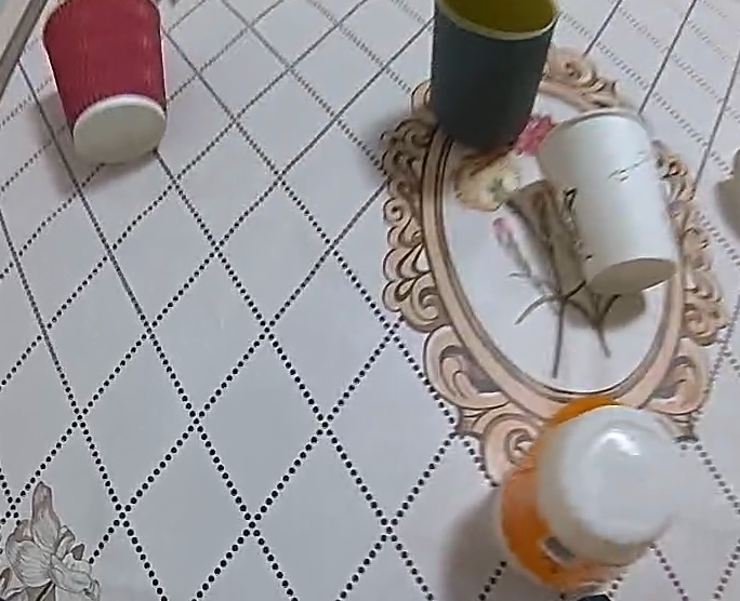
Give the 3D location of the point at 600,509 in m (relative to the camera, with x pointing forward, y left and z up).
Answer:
(0.236, -0.091, -0.077)

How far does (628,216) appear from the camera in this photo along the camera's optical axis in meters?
0.345

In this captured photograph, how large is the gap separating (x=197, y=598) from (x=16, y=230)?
0.909ft

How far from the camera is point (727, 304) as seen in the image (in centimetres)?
38.8

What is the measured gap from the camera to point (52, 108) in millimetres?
465

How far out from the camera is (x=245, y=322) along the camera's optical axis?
1.227 ft

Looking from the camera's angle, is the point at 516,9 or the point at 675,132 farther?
the point at 675,132

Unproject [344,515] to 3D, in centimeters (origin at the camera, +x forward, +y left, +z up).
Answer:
(32.2, 1.2, -10.8)

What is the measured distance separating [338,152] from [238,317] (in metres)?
0.134

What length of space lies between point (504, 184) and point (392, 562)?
24.7 centimetres

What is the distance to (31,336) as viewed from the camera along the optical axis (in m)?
0.370

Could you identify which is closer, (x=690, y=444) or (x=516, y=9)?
(x=690, y=444)

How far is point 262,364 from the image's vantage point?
14.24 inches

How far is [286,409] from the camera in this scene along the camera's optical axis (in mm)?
349

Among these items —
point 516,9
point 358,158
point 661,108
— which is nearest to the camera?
point 516,9

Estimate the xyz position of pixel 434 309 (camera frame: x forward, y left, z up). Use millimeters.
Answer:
(379, -37, -5)

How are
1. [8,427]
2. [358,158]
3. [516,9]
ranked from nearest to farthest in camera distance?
[8,427] < [516,9] < [358,158]

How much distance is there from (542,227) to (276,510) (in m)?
0.235

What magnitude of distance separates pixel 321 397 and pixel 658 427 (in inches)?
6.96

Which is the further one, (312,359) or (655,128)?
(655,128)

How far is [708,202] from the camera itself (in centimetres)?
42.6

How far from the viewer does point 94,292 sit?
0.384 m

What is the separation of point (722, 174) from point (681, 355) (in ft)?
0.538
